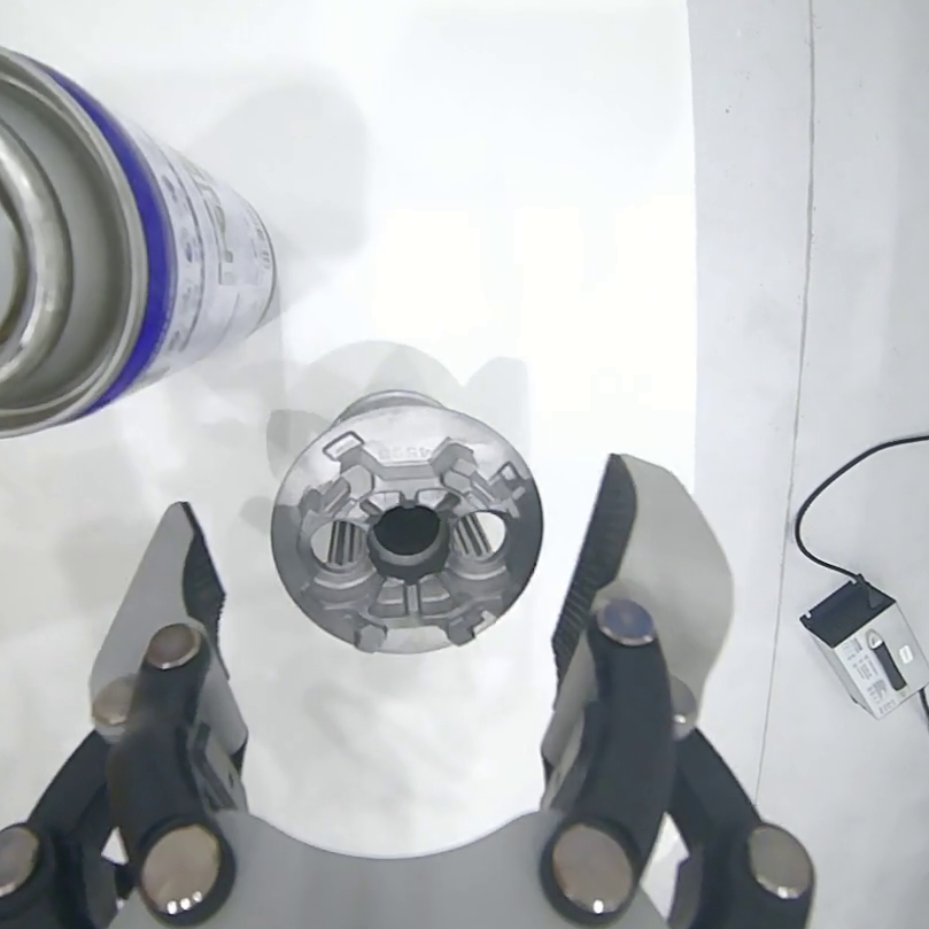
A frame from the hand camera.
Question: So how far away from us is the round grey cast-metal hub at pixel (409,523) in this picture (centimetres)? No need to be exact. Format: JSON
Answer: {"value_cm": 12}

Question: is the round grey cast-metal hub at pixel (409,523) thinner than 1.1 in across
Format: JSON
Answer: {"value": false}

